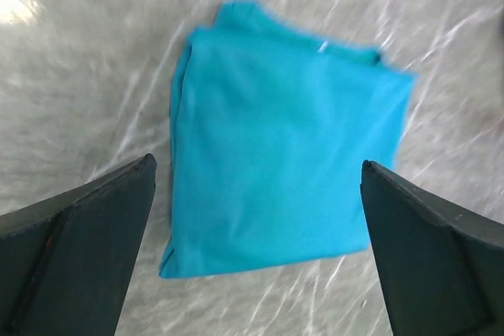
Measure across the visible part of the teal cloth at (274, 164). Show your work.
Physical size ~ 21.0 cm
Opposite edges: (250, 270), (304, 34)
Apparent size = sqrt((304 - 250)**2 + (270 - 34)**2) = 242 px
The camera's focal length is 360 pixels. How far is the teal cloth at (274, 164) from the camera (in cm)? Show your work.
Distance = focal length * physical size / apparent size = 360 * 21.0 / 242 = 31.2 cm
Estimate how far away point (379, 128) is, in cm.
36.3
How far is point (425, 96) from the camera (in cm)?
45.1
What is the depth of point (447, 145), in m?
0.500
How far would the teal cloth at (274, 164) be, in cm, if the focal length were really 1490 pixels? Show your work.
Distance = focal length * physical size / apparent size = 1490 * 21.0 / 242 = 129.3 cm
